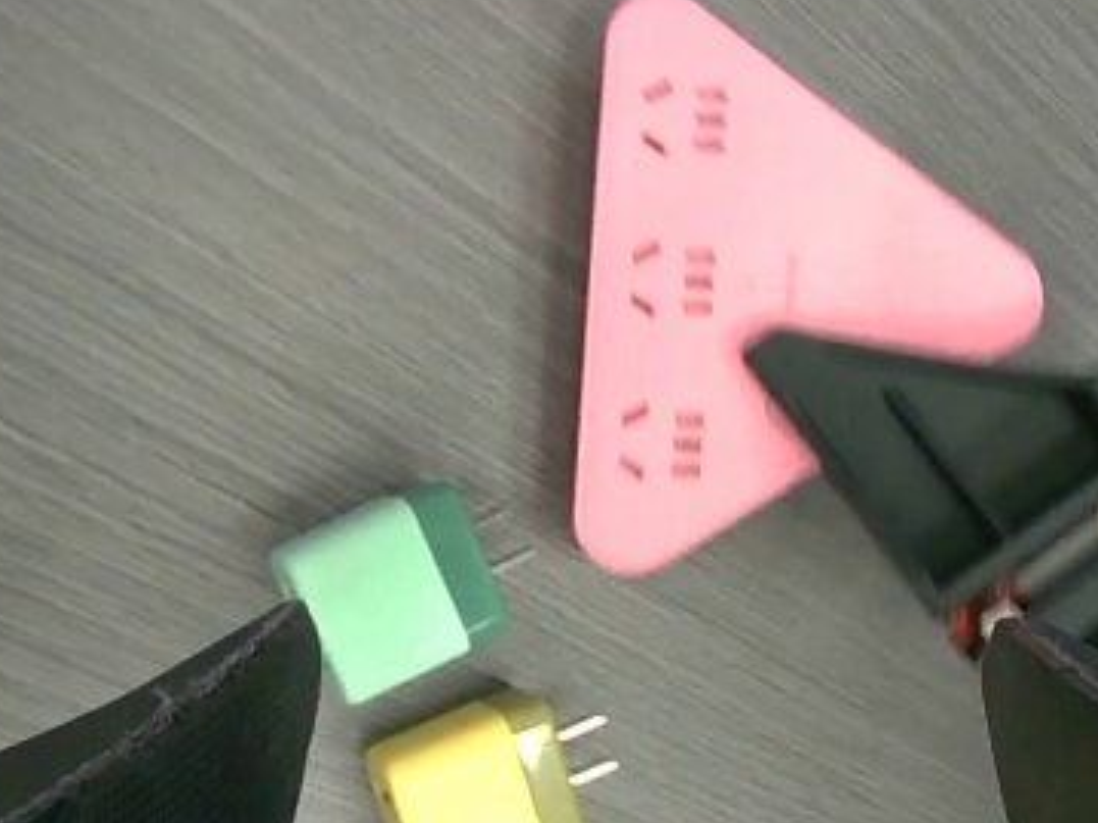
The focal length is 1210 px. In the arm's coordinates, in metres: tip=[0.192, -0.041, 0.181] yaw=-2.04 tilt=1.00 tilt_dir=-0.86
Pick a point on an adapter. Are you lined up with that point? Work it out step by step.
Adapter: at (393, 579)
Spot straight below the gripper: (341, 585)
Gap right in the image ≈ 0.012 m
Gap up in the image ≈ 0.001 m
Image right, in the arm's axes = (cos(yaw), sin(yaw)) = (cos(-2.04), sin(-2.04)) = (-0.452, -0.892)
Image up, in the arm's axes = (-sin(yaw), cos(yaw)) = (0.892, -0.452)
Move = gap right * image right + gap up * image up = 0.012 * (-0.452, -0.892) + 0.001 * (0.892, -0.452) = (-0.005, -0.011) m
Goal = tip + move = (0.192, -0.041) + (-0.005, -0.011) = (0.187, -0.052) m
Distance to move = sqrt((-0.005)^2 + (-0.011)^2) = 0.012 m
Lined up (within 0.02 m)? 0.012 < 0.02, so yes
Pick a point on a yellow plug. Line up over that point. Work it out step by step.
Yellow plug: at (475, 787)
Spot straight below the gripper: (341, 585)
Gap right in the image ≈ 0.032 m
Gap up in the image ≈ -0.051 m
Image right, in the arm's axes = (cos(yaw), sin(yaw)) = (cos(-2.04), sin(-2.04)) = (-0.452, -0.892)
Image up, in the arm's axes = (-sin(yaw), cos(yaw)) = (0.892, -0.452)
Move = gap right * image right + gap up * image up = 0.032 * (-0.452, -0.892) + (-0.051) * (0.892, -0.452) = (-0.060, -0.005) m
Goal = tip + move = (0.192, -0.041) + (-0.060, -0.005) = (0.132, -0.046) m
Distance to move = sqrt((-0.060)^2 + (-0.005)^2) = 0.060 m
Lined up already (within 0.02 m)? 0.060 >= 0.02, so no
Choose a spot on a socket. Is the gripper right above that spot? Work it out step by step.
Socket: at (753, 212)
Spot straight below the gripper: (341, 585)
Gap right in the image ≈ 0.094 m
Gap up in the image ≈ 0.093 m
Image right, in the arm's axes = (cos(yaw), sin(yaw)) = (cos(-2.04), sin(-2.04)) = (-0.452, -0.892)
Image up, in the arm's axes = (-sin(yaw), cos(yaw)) = (0.892, -0.452)
Move = gap right * image right + gap up * image up = 0.094 * (-0.452, -0.892) + 0.093 * (0.892, -0.452) = (0.040, -0.126) m
Goal = tip + move = (0.192, -0.041) + (0.040, -0.126) = (0.232, -0.167) m
Distance to move = sqrt(0.040^2 + (-0.126)^2) = 0.132 m
Lined up (within 0.02 m)? 0.132 >= 0.02, so no
